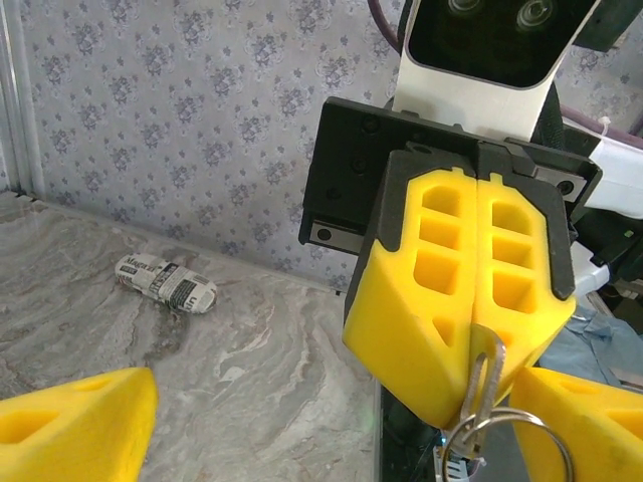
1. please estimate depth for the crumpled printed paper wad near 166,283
~0.59 m
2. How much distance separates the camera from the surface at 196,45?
~0.62 m
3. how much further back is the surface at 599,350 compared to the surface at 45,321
~0.27 m
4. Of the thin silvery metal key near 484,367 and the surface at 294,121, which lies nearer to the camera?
the thin silvery metal key near 484,367
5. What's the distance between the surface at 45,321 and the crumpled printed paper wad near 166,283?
~0.16 m
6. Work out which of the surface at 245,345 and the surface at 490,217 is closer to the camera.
the surface at 490,217
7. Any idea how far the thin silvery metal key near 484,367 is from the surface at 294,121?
~0.63 m
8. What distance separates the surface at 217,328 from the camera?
~0.59 m
